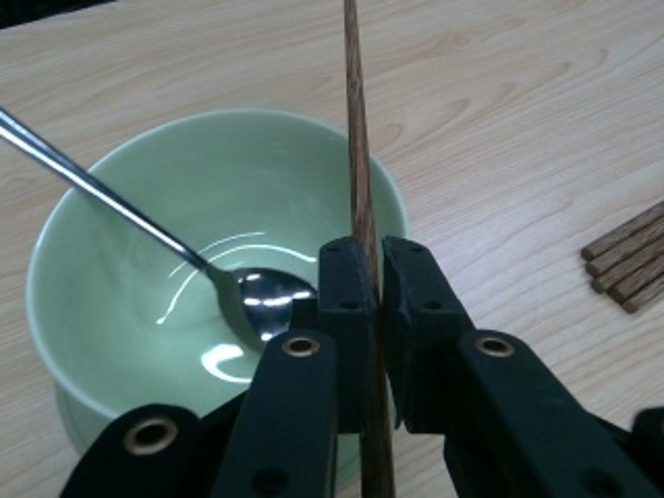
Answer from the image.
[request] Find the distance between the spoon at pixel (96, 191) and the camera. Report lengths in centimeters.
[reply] 16 centimeters
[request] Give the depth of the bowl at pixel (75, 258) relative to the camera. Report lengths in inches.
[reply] 6 inches
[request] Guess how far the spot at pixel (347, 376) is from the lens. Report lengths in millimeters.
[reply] 81 millimeters
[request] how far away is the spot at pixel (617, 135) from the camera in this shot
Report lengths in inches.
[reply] 11 inches
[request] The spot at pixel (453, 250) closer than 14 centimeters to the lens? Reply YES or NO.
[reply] NO
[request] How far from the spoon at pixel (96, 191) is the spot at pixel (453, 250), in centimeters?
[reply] 16 centimeters
